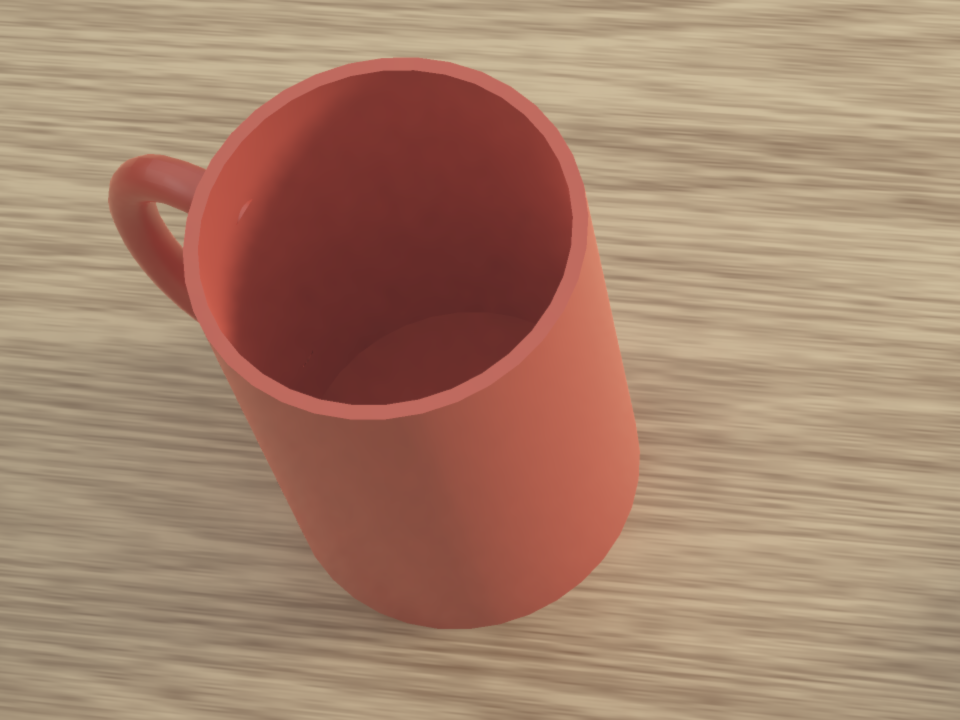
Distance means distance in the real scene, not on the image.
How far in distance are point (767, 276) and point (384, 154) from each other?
11.0 cm

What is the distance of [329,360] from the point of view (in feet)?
2.242

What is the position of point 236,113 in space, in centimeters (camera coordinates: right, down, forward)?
(-5.9, -6.0, 73.1)

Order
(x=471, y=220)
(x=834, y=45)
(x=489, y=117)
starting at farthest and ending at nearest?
1. (x=834, y=45)
2. (x=471, y=220)
3. (x=489, y=117)

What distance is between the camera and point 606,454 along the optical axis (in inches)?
24.98

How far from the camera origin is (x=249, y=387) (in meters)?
0.575

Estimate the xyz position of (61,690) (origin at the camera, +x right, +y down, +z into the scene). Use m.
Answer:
(-0.094, 0.074, 0.671)

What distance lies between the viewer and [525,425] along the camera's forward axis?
0.587 m

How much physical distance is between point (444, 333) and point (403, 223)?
0.046m

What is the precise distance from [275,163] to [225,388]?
0.101 m

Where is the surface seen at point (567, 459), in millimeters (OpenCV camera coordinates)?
(18, 20, 614)

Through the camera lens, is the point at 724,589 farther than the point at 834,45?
No

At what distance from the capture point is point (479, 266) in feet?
2.204

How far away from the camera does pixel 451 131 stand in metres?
0.617

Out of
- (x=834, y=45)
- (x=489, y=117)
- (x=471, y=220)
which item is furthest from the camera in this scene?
(x=834, y=45)

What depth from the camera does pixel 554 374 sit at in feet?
1.908

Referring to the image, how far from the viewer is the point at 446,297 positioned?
27.04 inches

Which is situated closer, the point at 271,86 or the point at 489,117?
the point at 489,117

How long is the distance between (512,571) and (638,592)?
36 millimetres

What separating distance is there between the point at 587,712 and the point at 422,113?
0.451 ft

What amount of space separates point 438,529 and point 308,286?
0.235 feet

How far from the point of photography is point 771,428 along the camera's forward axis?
675mm

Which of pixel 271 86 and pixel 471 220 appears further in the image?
pixel 271 86
